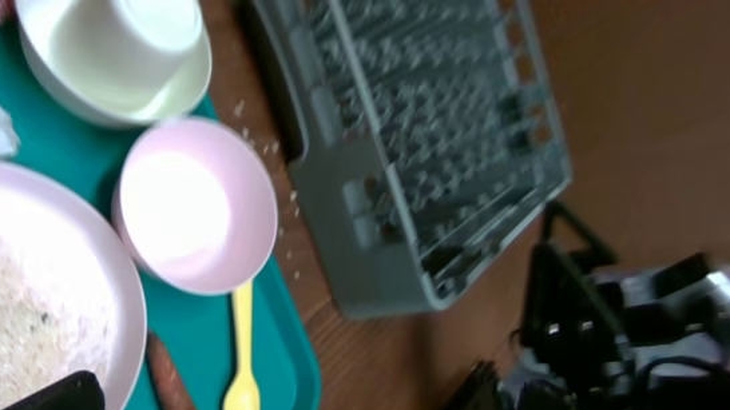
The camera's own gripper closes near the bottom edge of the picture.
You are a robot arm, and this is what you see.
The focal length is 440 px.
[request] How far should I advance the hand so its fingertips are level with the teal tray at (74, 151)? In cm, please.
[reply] ~21.3 cm
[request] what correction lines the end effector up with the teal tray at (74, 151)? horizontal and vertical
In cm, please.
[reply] left by 15.8 cm and up by 0.0 cm
